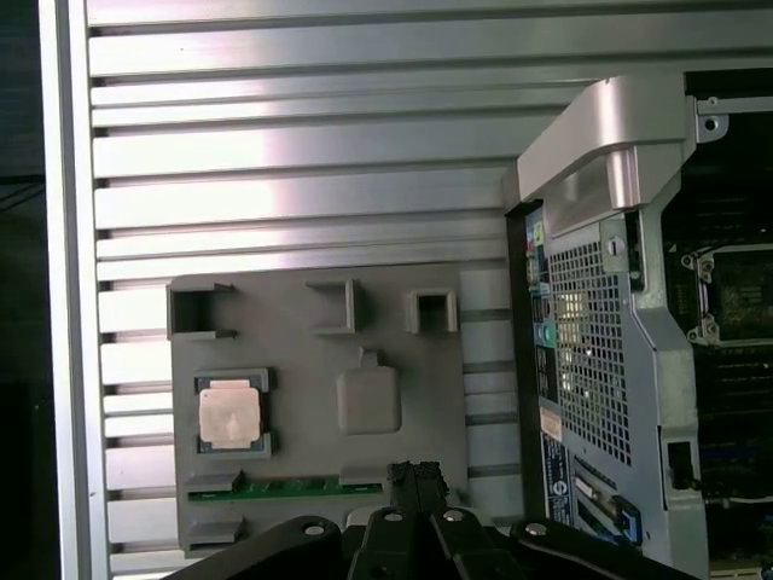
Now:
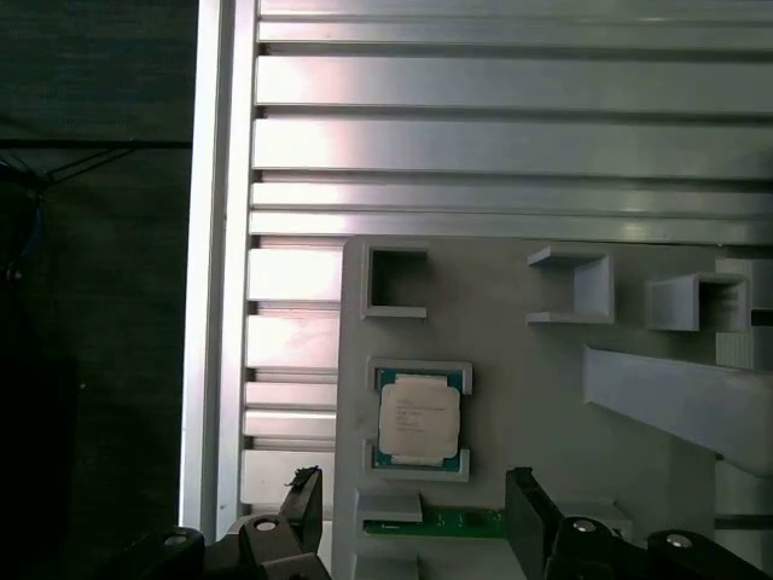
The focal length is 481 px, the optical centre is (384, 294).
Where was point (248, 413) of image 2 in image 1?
[108, 420]
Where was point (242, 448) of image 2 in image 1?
[104, 448]
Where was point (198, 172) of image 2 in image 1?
[53, 235]
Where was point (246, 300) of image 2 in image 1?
[100, 333]
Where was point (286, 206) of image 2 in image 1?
[125, 256]
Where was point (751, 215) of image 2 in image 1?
[488, 235]
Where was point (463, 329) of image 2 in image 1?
[265, 342]
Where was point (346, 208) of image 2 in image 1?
[173, 255]
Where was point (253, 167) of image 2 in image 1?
[96, 228]
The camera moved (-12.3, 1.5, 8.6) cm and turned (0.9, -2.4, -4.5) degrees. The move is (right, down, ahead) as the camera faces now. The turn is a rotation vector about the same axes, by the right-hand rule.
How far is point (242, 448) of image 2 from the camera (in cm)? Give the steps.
Same point in image 1: (104, 448)
Lens distortion: small
With the camera's turn undone = (104, 448) rotated by (-0.9, 2.4, 4.5) degrees = (118, 431)
Parallax in x = 118 - 242 = -124 px
Pixels from centre = 118 - 384 = -266 px
Depth = (focal length * move right - pixels from centre * move ahead) / parallax = (481 * (-12.3) - (-266) * 8.6) / (-124) = (-5916.3 - (-2287.6)) / (-124) = -3628.7 / (-124) = 29.3 cm
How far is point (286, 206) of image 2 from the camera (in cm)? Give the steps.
Same point in image 1: (125, 256)
Lens distortion: small
With the camera's turn undone = (125, 256) rotated by (-0.9, 2.4, 4.5) degrees = (154, 245)
Parallax in x = 154 - 286 = -132 px
Pixels from centre = 154 - 384 = -230 px
Depth = (focal length * move right - pixels from centre * move ahead) / parallax = (481 * (-12.3) - (-230) * 8.6) / (-132) = (-5916.3 - (-1978)) / (-132) = -3938.3 / (-132) = 29.8 cm
